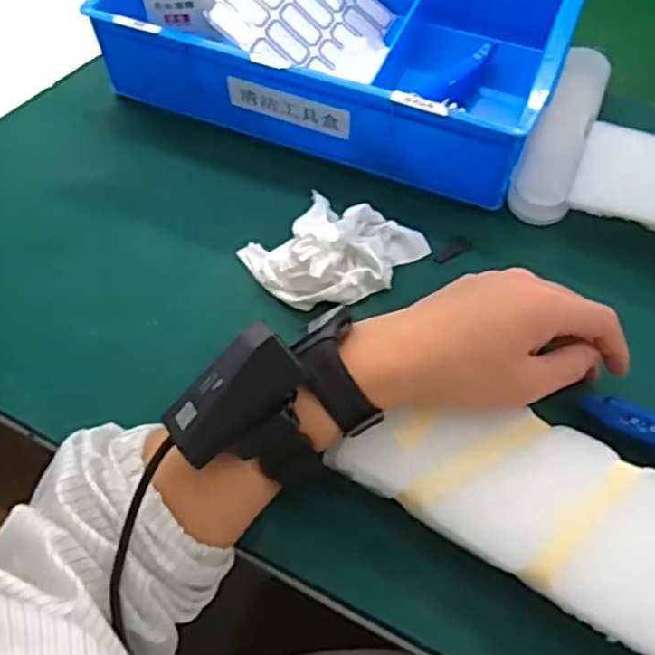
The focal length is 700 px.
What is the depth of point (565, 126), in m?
0.543
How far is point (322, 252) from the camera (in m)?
0.471
